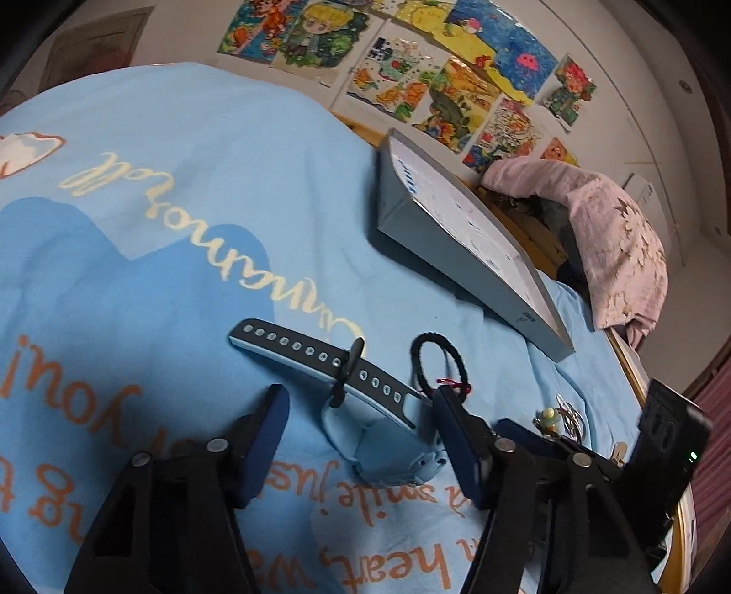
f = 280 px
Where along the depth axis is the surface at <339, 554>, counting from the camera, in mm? The surface at <339, 554> sits about 76 mm away.
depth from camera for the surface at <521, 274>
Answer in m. Approximately 0.424 m.
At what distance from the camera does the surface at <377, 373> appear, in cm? I'd say 10.2 cm.
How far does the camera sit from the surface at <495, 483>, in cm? About 6.1 cm from the camera.
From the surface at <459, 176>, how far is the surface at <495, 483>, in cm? approx 120.3 cm
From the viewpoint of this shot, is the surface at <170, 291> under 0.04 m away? No.
